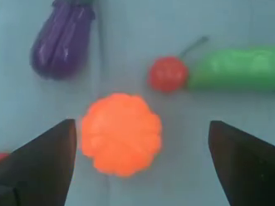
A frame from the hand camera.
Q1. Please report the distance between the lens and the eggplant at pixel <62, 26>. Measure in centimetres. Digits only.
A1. 16.8

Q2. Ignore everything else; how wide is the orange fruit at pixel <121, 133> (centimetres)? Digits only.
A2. 4.7

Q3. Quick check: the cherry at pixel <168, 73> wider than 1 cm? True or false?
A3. True

